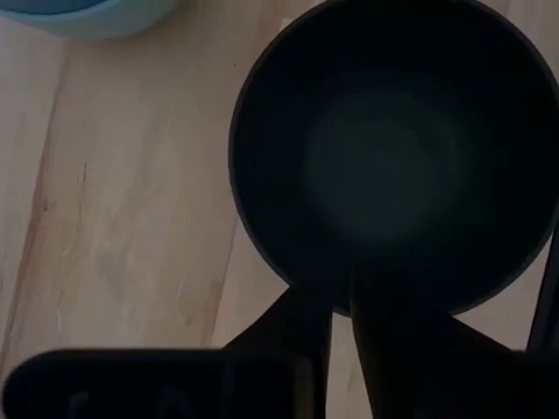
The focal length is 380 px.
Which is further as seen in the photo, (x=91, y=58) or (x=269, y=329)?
(x=91, y=58)

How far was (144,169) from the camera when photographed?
25.9cm

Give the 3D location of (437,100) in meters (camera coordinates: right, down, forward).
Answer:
(0.093, -0.064, 0.216)

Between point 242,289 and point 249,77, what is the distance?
139 mm

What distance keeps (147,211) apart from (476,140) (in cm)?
21.2

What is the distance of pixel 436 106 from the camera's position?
0.713 feet

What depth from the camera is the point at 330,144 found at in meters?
0.230

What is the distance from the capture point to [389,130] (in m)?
0.228

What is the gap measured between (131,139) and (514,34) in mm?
229

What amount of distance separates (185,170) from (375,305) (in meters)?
0.203

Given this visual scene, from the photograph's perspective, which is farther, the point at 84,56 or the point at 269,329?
the point at 84,56

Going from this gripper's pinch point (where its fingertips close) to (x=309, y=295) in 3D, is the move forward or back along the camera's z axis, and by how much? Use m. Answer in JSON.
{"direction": "back", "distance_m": 0.029}

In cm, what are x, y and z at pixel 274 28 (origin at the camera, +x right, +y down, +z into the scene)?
(-0.3, -12.0, 25.2)

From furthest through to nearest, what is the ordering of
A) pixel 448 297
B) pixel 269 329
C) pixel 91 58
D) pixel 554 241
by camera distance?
pixel 91 58 > pixel 554 241 > pixel 448 297 > pixel 269 329

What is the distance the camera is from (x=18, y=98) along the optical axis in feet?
0.876

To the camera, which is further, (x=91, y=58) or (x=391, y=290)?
(x=91, y=58)

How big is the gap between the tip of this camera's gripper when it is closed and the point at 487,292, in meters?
0.103

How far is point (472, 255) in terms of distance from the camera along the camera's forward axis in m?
0.194

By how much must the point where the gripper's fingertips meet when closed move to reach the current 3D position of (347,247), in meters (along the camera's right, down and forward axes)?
(0.021, 0.002, 0.113)

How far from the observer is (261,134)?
195 millimetres

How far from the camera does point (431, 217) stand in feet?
0.725

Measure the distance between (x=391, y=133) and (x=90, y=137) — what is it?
7.81 inches

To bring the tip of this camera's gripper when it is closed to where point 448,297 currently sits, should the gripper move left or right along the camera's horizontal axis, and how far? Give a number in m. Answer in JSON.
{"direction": "right", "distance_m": 0.065}

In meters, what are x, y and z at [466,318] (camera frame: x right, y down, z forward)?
(0.125, 0.073, 0.241)

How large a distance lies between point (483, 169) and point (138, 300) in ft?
0.767

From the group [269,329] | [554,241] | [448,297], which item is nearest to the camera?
[269,329]

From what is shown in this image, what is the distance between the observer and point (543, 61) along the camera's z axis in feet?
0.520
